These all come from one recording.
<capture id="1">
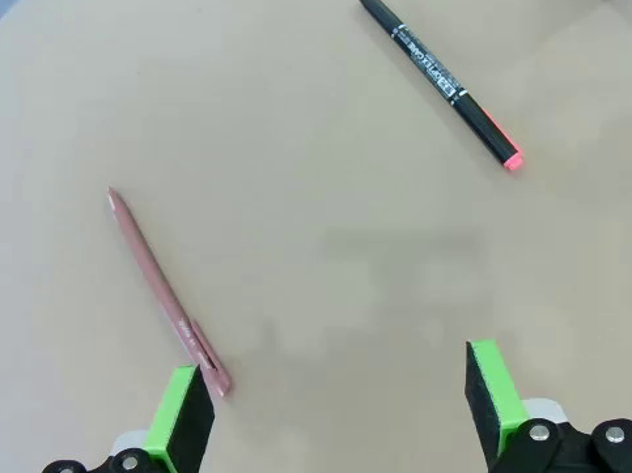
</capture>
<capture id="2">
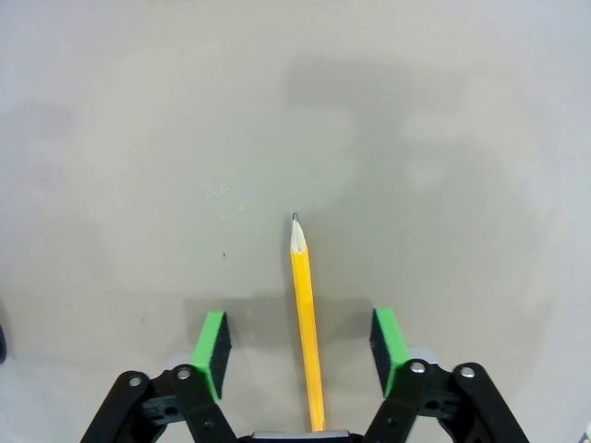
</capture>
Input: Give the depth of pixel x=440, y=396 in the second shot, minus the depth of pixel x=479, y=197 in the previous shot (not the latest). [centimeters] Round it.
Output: -15
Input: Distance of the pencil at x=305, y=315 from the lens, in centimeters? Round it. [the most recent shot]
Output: 16
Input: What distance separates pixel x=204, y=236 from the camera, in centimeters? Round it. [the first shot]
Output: 27
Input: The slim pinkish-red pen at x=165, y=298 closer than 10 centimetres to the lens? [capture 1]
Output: No.
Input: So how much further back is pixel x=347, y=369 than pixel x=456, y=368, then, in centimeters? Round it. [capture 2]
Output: 7
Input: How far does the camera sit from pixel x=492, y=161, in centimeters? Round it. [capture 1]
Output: 24
